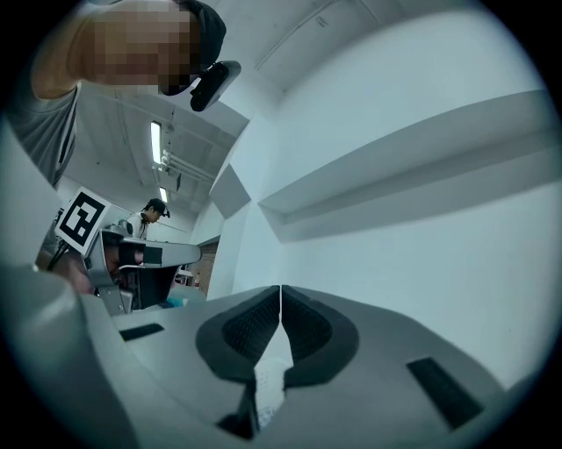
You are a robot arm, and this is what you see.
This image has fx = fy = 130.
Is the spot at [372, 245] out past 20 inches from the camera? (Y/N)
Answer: N
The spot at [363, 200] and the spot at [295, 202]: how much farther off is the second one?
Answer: around 6.5 inches
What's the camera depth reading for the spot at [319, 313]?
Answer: around 2.6 inches
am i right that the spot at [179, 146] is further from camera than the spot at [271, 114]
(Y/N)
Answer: Y
